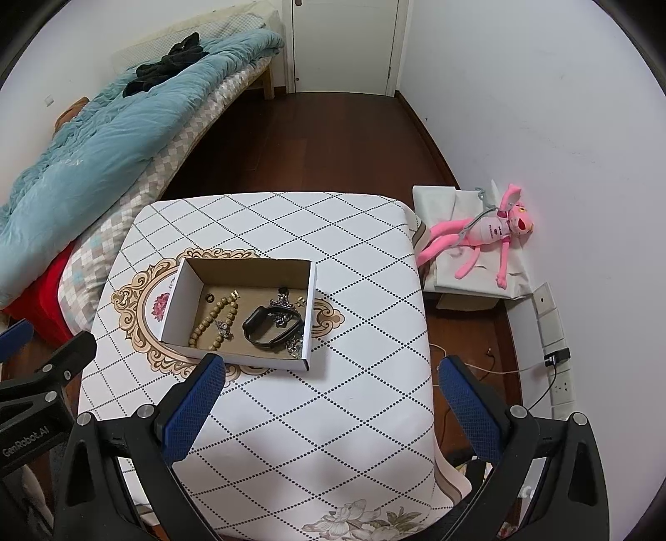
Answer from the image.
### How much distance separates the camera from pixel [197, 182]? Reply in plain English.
Somewhere near 44.5 in.

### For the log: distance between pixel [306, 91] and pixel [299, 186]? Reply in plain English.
About 53.9 in, straight-line.

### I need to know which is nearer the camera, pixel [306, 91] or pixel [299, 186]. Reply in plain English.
Pixel [299, 186] is nearer the lens.

